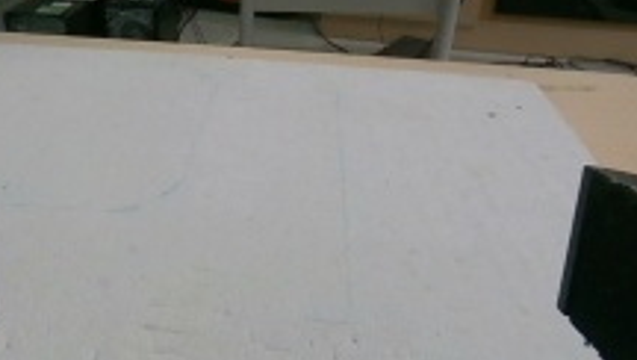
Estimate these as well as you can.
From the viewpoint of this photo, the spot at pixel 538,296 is 25.5 cm away.
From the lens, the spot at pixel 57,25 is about 152.0 cm away.
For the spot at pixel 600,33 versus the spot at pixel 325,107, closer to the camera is the spot at pixel 325,107.
